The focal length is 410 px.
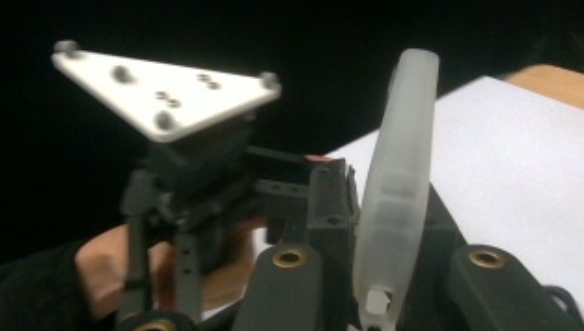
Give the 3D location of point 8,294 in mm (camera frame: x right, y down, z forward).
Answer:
(-190, 87, 285)

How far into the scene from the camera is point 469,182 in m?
0.406

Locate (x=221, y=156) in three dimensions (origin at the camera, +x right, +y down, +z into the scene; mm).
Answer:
(-33, -4, 194)

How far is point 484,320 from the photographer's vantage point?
57 millimetres

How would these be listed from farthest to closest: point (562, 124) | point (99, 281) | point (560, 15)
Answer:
point (560, 15)
point (562, 124)
point (99, 281)

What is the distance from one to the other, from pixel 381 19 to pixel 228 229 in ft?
3.429

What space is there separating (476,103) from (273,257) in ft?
1.709

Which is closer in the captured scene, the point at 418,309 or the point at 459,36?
the point at 418,309

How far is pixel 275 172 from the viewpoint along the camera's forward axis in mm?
227

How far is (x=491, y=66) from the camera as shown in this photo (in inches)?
54.25

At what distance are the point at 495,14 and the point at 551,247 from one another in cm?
121.9

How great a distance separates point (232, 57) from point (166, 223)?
84.5 cm

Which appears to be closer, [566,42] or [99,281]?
[99,281]

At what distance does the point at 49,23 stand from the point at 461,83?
3.854ft

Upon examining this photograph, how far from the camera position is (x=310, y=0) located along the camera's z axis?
101.2 centimetres

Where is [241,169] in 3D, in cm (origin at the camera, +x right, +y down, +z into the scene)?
(-2.6, 0.2, 21.7)

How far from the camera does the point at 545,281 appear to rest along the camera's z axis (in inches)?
11.39

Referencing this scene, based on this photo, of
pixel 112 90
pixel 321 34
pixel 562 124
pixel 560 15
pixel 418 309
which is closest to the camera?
pixel 418 309

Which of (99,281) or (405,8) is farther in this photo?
(405,8)

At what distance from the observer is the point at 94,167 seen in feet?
3.324

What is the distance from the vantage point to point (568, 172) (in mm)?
368

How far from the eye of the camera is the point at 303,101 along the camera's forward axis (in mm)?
1112

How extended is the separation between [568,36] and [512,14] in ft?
0.641
